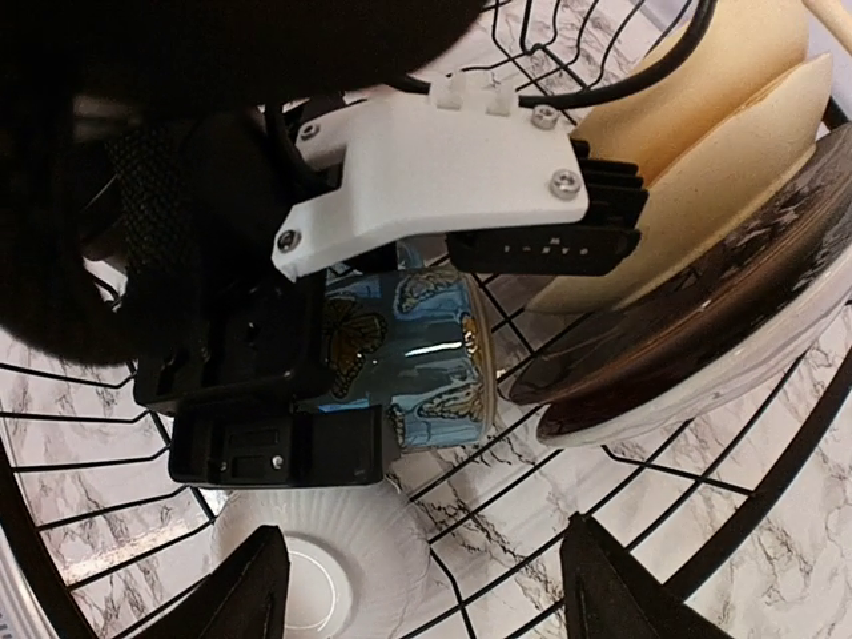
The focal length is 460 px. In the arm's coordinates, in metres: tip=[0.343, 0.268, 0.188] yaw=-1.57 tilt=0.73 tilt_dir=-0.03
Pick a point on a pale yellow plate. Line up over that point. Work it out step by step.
Pale yellow plate: pixel (747, 159)
Going straight down, the gripper lands at: (412, 479)
Gap right in the image ≈ 0.102 m
Gap up in the image ≈ 0.101 m
Image right, in the arm's axes = (cos(yaw), sin(yaw)) = (cos(-1.57), sin(-1.57)) = (0.001, -1.000)
Image up, in the arm's axes = (-sin(yaw), cos(yaw)) = (1.000, 0.001)
Move = gap right × image right + gap up × image up = 0.102 × (0.001, -1.000) + 0.101 × (1.000, 0.001) = (0.101, -0.102) m
Target = tip + move = (0.343, 0.268) + (0.101, -0.102) = (0.444, 0.166) m
Distance to move = √(0.101² + (-0.102)²) = 0.144 m
Lined up before the move (within 0.02 m)? 0.144 ≥ 0.02, so no
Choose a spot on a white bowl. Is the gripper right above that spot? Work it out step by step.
White bowl: pixel (356, 539)
Going straight down, the gripper lands at: (412, 479)
Gap right in the image ≈ -0.026 m
Gap up in the image ≈ -0.020 m
Image right, in the arm's axes = (cos(yaw), sin(yaw)) = (cos(-1.57), sin(-1.57)) = (0.001, -1.000)
Image up, in the arm's axes = (-sin(yaw), cos(yaw)) = (1.000, 0.001)
Move = gap right × image right + gap up × image up = -0.026 × (0.001, -1.000) + (-0.020) × (1.000, 0.001) = (-0.020, 0.026) m
Target = tip + move = (0.343, 0.268) + (-0.020, 0.026) = (0.323, 0.294) m
Distance to move = √((-0.020)² + 0.026²) = 0.033 m
Lined up (within 0.02 m)? 0.033 ≥ 0.02, so no
